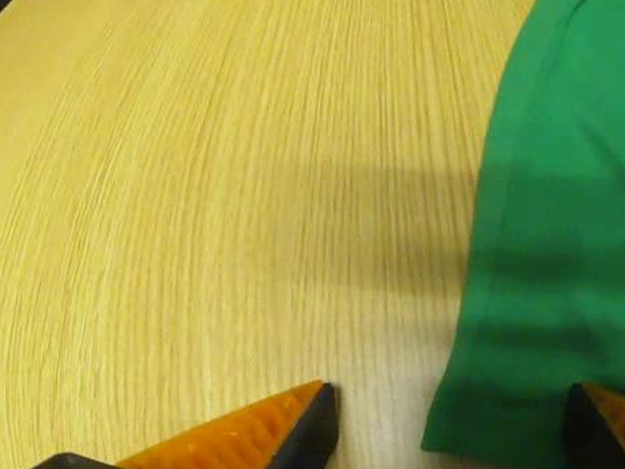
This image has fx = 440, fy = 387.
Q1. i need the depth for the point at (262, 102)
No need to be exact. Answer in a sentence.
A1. From the viewpoint of this photo, the point at (262, 102) is 191 millimetres away.

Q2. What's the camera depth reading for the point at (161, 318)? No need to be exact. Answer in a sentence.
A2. From the lens, the point at (161, 318) is about 167 millimetres away.

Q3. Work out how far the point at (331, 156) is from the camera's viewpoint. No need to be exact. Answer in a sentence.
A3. The camera depth at the point at (331, 156) is 171 millimetres.

